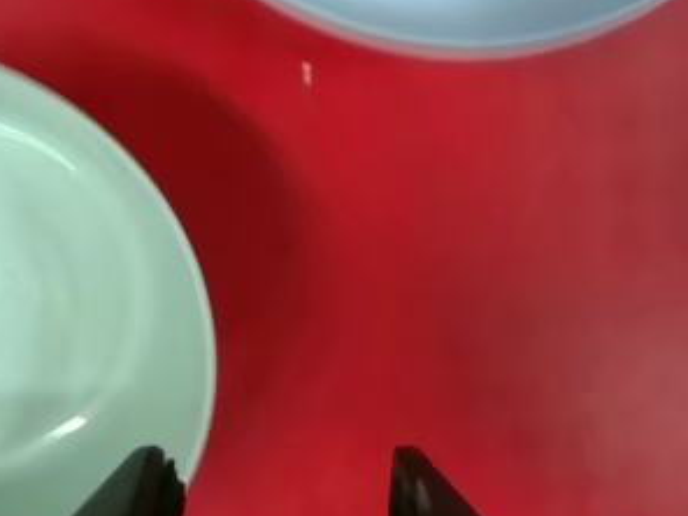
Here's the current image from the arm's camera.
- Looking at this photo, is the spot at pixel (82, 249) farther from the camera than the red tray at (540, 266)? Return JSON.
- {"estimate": false}
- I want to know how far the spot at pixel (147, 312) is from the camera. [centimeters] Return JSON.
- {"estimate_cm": 17.7}
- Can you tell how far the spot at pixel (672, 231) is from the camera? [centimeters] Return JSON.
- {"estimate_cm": 21.5}
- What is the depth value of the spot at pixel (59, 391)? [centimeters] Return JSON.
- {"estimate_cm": 17.9}
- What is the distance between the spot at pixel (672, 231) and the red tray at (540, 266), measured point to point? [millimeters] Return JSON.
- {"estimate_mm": 40}
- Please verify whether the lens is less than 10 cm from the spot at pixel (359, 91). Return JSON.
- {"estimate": false}
